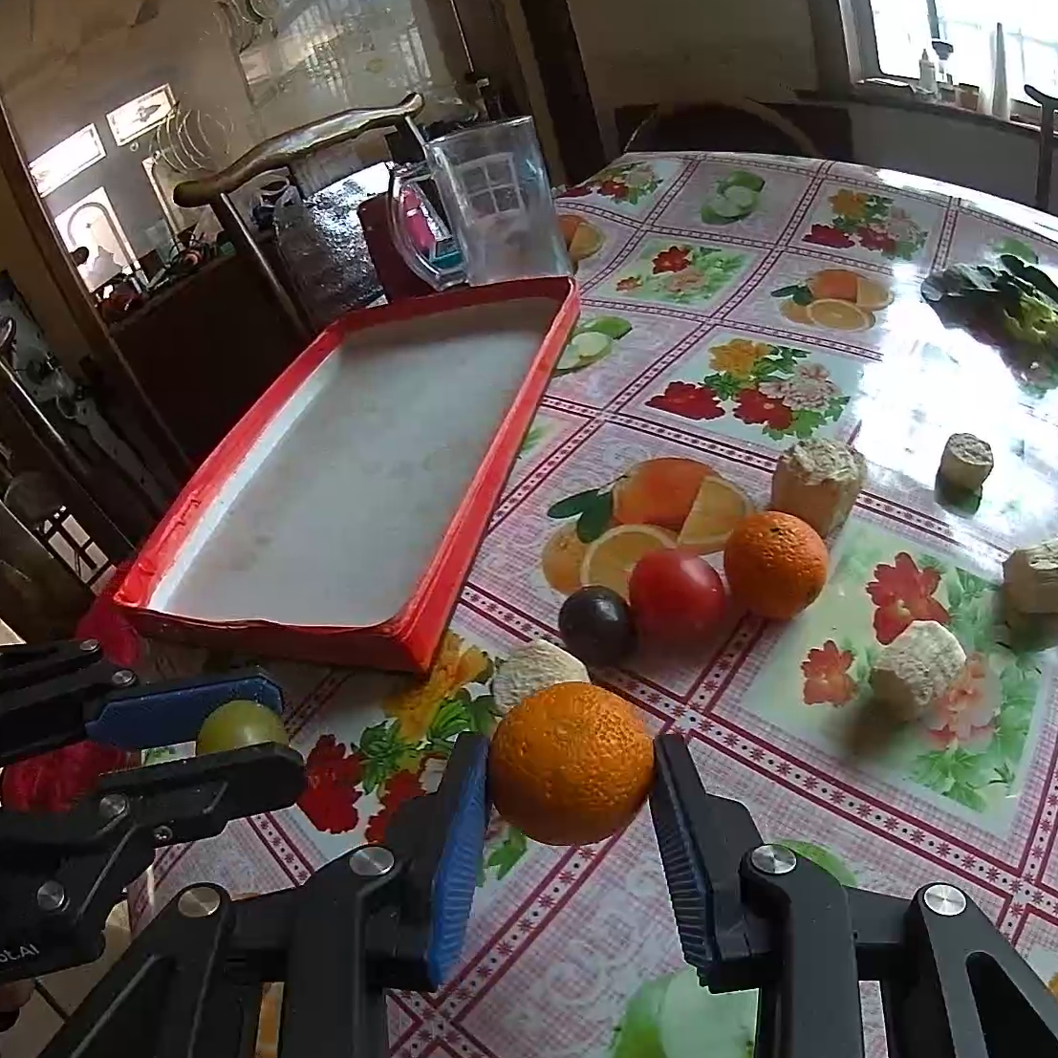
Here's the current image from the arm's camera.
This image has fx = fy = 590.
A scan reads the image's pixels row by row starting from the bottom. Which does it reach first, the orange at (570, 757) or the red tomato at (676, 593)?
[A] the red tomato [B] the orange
[B]
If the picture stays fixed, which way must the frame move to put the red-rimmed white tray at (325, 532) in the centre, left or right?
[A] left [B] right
[A]
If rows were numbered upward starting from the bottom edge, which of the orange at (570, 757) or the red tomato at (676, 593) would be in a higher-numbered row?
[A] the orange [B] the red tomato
[B]
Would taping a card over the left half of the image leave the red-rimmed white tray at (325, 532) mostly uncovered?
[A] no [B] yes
[A]
